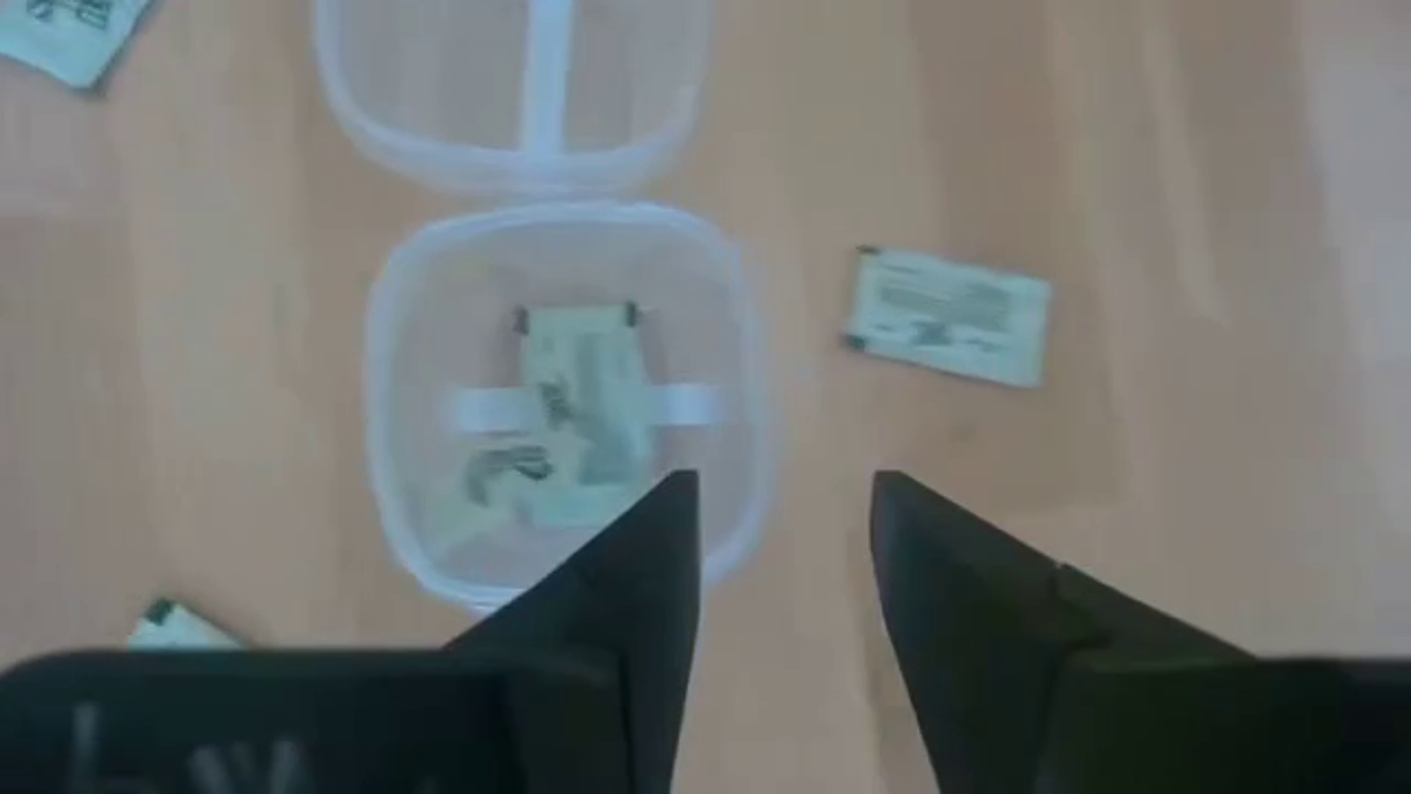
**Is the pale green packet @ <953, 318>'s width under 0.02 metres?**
nope

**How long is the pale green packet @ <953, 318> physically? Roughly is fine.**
Measured along its longest side, the pale green packet @ <953, 318> is about 0.06 metres.

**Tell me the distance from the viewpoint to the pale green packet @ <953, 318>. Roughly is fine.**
In this image, the depth of the pale green packet @ <953, 318> is roughly 0.23 metres.

